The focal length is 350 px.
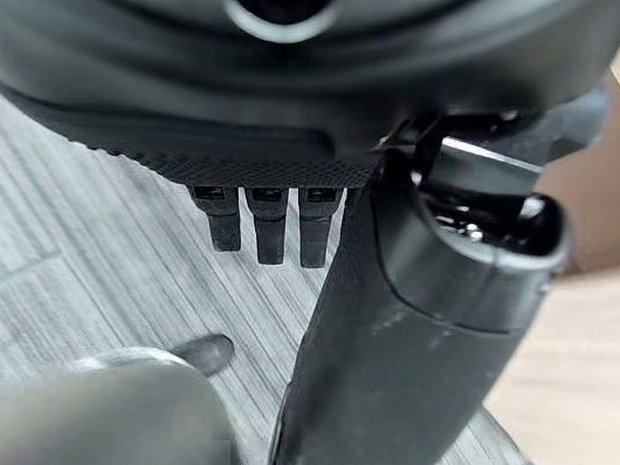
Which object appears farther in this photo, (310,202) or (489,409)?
(489,409)

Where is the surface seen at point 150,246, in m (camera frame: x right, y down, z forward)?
(-0.267, 0.024, 0.585)

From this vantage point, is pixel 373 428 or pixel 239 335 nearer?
pixel 373 428

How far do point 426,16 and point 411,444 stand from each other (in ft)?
0.230

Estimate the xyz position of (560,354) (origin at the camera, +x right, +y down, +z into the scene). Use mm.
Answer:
(351, 171, 497)

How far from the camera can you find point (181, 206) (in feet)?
2.018

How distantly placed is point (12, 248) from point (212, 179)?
2.001 feet

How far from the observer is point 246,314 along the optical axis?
1.980ft

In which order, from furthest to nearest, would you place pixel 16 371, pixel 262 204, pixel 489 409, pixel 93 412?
pixel 489 409 > pixel 16 371 > pixel 262 204 > pixel 93 412

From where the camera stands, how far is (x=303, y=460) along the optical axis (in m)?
0.080

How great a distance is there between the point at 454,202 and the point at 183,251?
0.590 meters

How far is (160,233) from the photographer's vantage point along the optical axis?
0.595m

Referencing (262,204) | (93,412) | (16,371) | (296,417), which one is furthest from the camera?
(16,371)

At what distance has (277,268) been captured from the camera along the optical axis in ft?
2.101

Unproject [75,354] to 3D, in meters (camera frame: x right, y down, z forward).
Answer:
(-0.353, 0.183, 0.519)

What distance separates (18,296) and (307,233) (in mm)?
564

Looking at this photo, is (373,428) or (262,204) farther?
(262,204)

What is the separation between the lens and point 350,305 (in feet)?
0.205

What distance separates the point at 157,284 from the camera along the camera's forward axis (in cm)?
57.4

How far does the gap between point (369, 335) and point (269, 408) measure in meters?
0.591

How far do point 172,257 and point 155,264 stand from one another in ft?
0.097

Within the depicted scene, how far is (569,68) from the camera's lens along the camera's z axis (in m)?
0.047

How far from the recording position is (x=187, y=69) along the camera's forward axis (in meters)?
0.047
